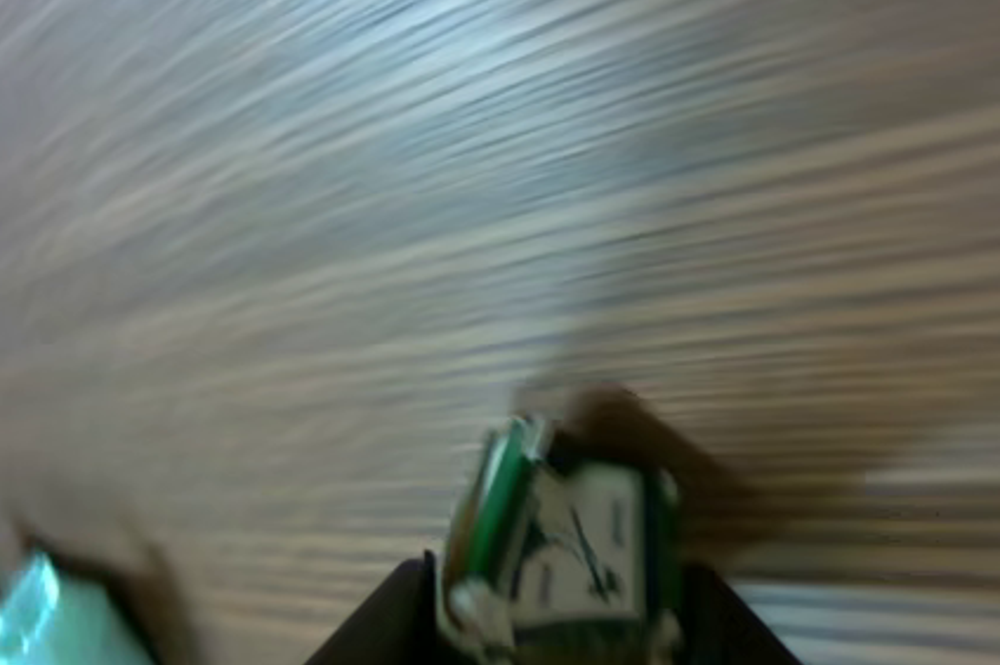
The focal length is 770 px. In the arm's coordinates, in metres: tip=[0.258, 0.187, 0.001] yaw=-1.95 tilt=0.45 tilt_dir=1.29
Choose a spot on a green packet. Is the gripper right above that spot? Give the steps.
Green packet: pixel (560, 560)
Spot straight below the gripper: (555, 594)
Error right in the image: about 0.005 m
Error up in the image: about 0.015 m
Image right, in the arm's axes = (cos(yaw), sin(yaw)) = (cos(-1.95), sin(-1.95)) = (-0.370, -0.929)
Image up, in the arm's axes = (-sin(yaw), cos(yaw)) = (0.929, -0.370)
Move = error right * image right + error up * image up = 0.005 * (-0.370, -0.929) + 0.015 * (0.929, -0.370) = (0.012, -0.010) m
New position = tip + move = (0.258, 0.187) + (0.012, -0.010) = (0.270, 0.177) m
Length of the move = sqrt(0.012^2 + (-0.010)^2) = 0.016 m
Lined up (within 0.02 m)? 0.016 < 0.02, so yes
